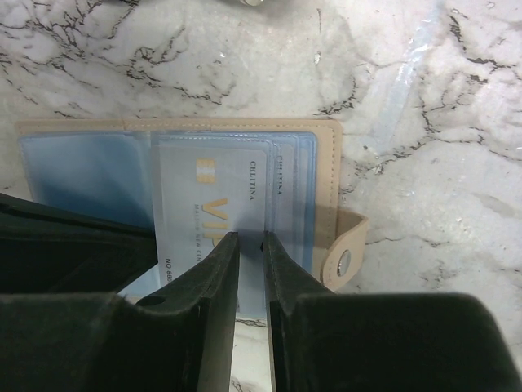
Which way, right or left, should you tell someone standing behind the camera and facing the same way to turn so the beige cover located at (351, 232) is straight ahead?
right

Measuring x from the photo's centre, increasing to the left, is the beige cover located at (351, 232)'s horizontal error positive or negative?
negative

